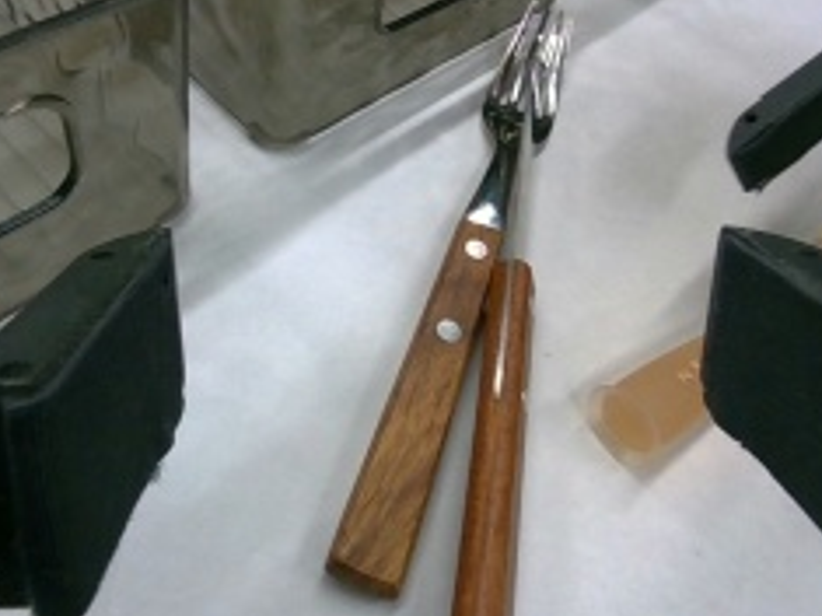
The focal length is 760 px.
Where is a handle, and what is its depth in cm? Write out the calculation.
Location: (383, 519)
Edge pixels: (389, 395), (449, 415)
Apparent size = √((449 - 389)² + (415 - 395)²) = 63 px
Real size ≈ 1.4 cm
Distance = focal length × real size / apparent size = 760 × 1.4 / 63 = 16.9 cm
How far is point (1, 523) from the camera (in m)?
0.066
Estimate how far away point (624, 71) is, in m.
0.288
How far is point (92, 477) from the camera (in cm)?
7.2
